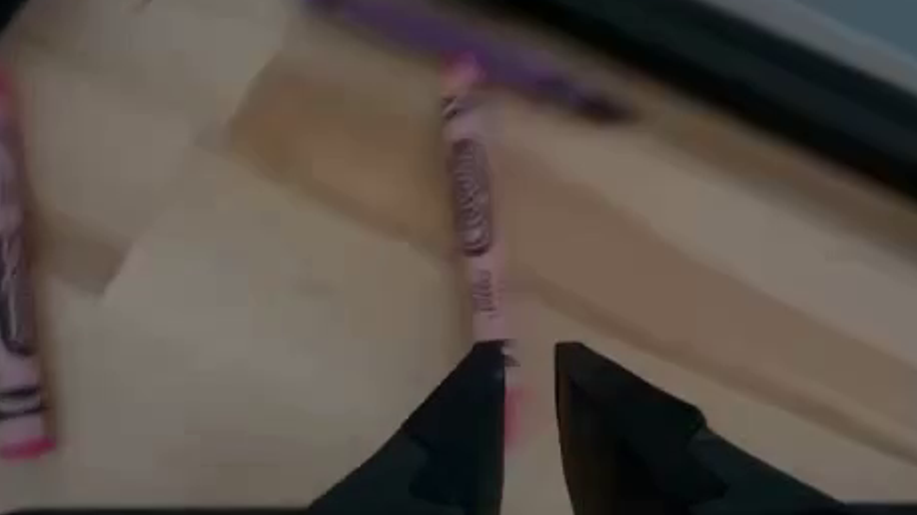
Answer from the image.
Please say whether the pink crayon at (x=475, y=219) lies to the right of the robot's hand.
Nope.
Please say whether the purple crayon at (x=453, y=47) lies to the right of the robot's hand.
Nope.
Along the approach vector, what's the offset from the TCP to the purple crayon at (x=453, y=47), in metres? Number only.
0.078
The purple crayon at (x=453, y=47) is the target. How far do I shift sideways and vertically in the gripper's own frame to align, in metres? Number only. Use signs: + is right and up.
-0.016, 0.049
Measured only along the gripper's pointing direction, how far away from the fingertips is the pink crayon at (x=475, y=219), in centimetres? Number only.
5.3
